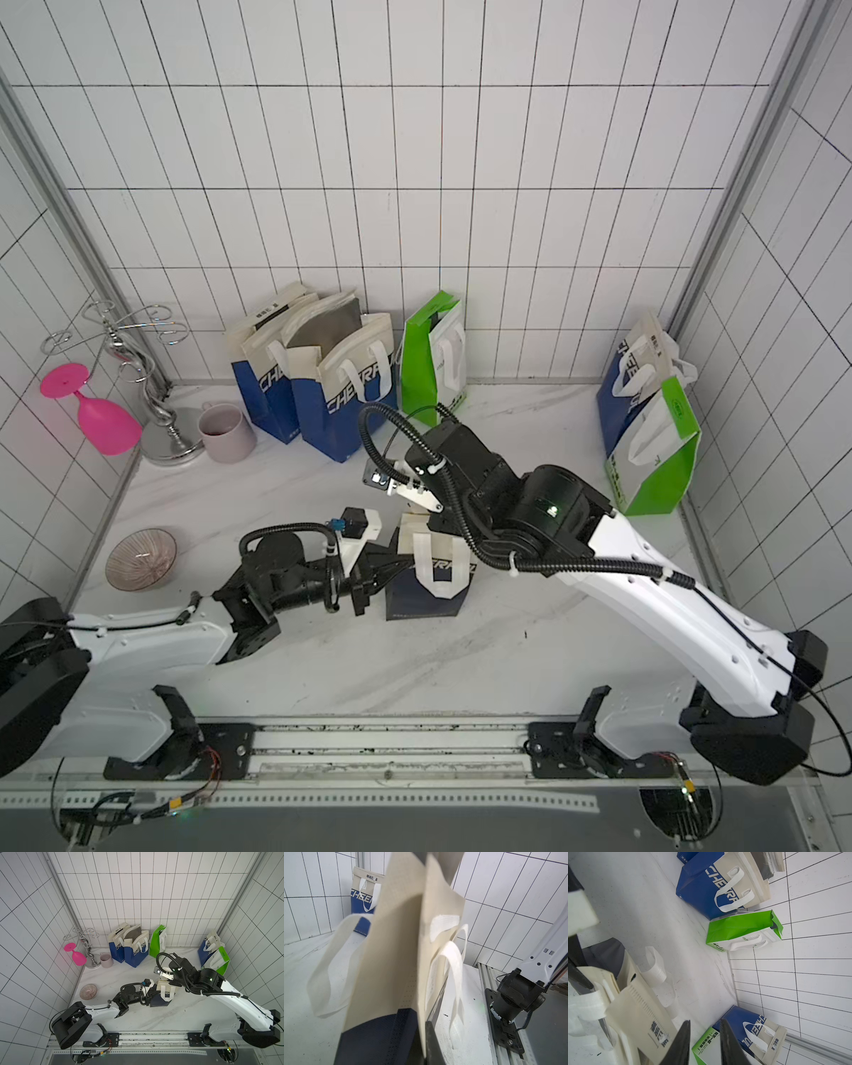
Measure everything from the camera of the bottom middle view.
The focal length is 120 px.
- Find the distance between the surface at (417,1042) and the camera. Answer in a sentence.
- The surface at (417,1042) has a depth from the camera of 6.7 centimeters.
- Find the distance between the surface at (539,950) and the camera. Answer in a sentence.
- The surface at (539,950) has a depth from the camera of 28.8 centimeters.
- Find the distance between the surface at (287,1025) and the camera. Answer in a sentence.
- The surface at (287,1025) has a depth from the camera of 21.6 centimeters.
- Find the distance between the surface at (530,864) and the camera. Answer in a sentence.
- The surface at (530,864) has a depth from the camera of 44.3 centimeters.
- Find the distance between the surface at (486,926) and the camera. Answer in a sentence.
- The surface at (486,926) has a depth from the camera of 56.1 centimeters.
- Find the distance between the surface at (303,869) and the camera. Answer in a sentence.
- The surface at (303,869) has a depth from the camera of 40.8 centimeters.
